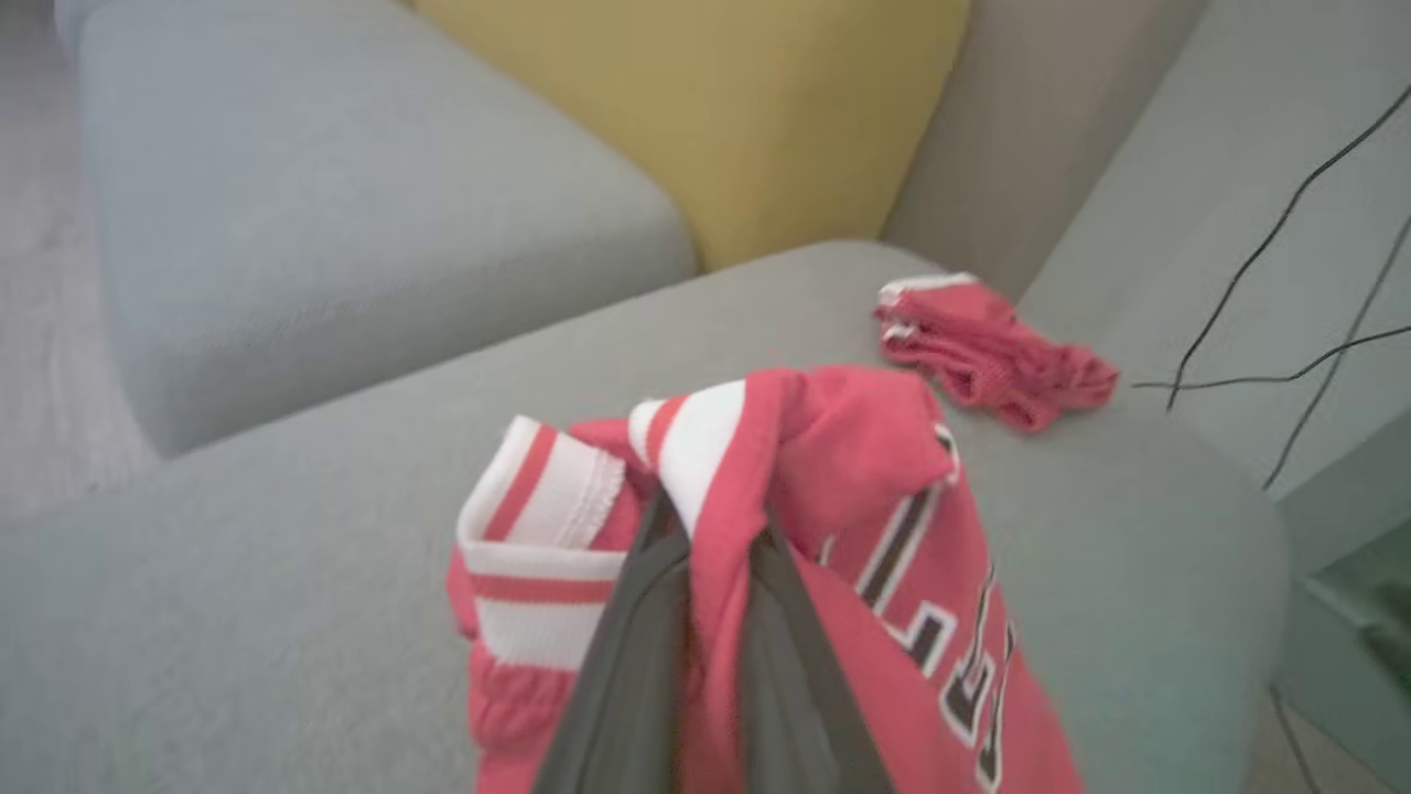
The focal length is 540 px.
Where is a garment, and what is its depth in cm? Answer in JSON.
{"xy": [952, 329], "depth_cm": 39.7}
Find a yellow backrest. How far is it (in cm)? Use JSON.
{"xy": [762, 97], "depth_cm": 57.4}
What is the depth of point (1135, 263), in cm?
84.6
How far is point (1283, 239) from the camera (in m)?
0.708
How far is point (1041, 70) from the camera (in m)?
0.629
